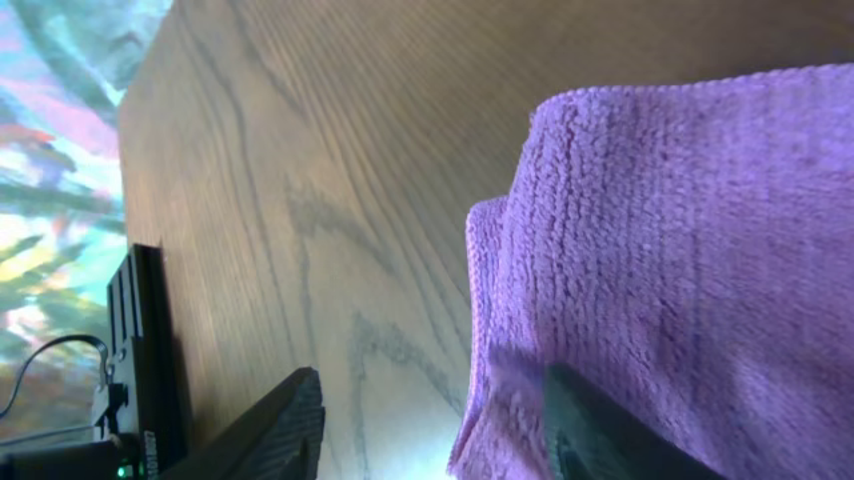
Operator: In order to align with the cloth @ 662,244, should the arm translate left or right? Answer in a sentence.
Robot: To bring the tool in line with the cloth @ 662,244, nudge it right.
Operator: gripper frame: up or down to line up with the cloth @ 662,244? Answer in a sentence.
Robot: In the gripper's own frame, the vertical direction toward the cloth @ 662,244 is up.
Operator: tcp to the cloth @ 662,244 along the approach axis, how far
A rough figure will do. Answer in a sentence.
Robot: For the fingertips to be even with the cloth @ 662,244, the arm must advance 0.02 m.
